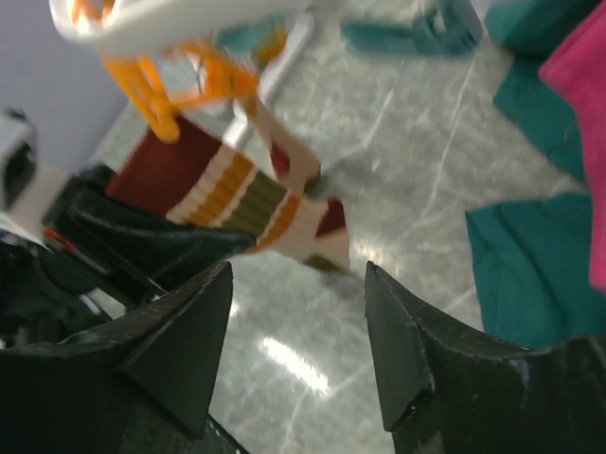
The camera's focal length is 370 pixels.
**Question:** If a left-to-right scan line sweeps across the photo, does it pass the gripper after or before the orange clip seen at [156, 95]?
**Answer:** after

**Question:** In this frame rotated by 180 degrees, is the sock seen at [248, 194] to the left or right of the orange clip seen at [156, 95]?
**Answer:** left

